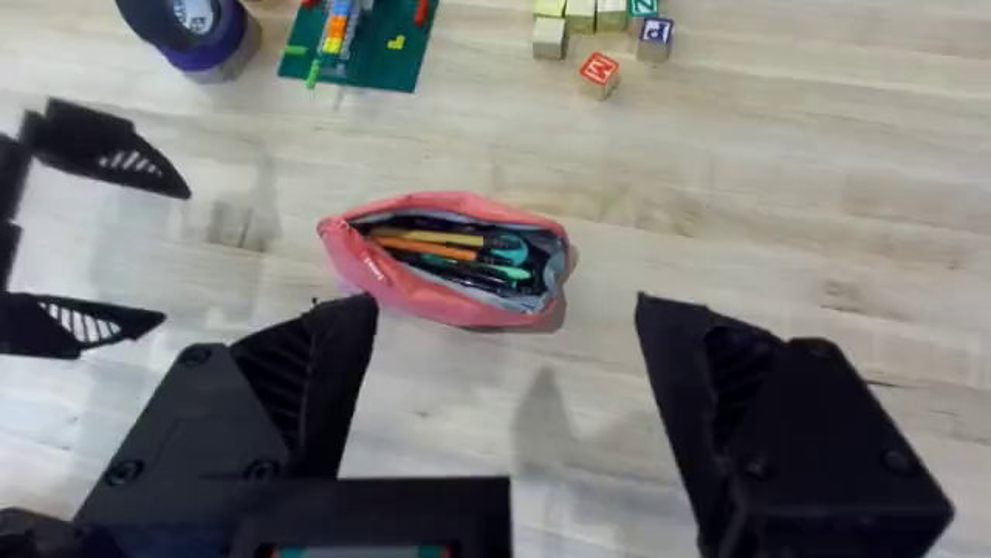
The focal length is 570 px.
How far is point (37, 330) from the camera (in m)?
0.376
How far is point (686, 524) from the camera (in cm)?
47.2
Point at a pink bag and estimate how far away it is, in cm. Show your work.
Position in the image: (411, 289)
Edge pixels: (320, 223), (559, 283)
Span in pixels = √((559 − 320)² + (283 − 223)²) = 246 px
Actual span ≈ 21.2 cm
Depth = focal length × actual span / span in pixels = 570 × 21.2 / 246 = 49.1 cm
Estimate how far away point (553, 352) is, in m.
0.522
